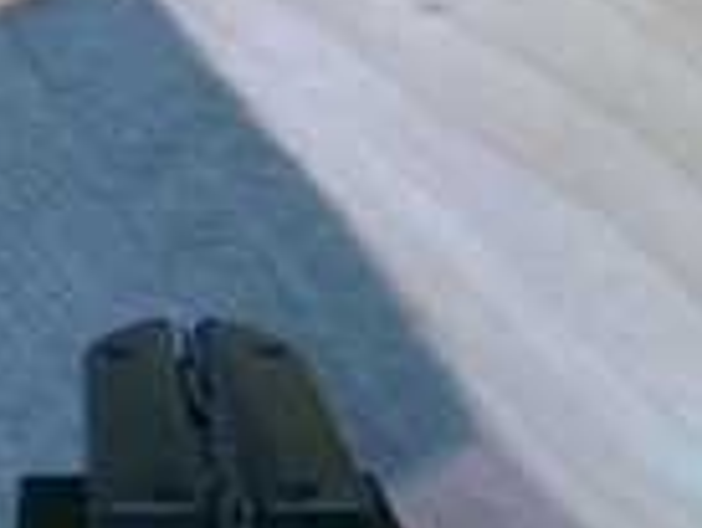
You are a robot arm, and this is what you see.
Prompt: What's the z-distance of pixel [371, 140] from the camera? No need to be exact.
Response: ~7 inches

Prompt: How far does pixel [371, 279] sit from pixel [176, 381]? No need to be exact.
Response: ~3 inches

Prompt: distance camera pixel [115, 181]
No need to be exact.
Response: ~7 inches

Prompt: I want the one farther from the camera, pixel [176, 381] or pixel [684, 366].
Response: Pixel [684, 366]

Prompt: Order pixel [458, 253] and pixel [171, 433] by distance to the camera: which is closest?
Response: Pixel [171, 433]

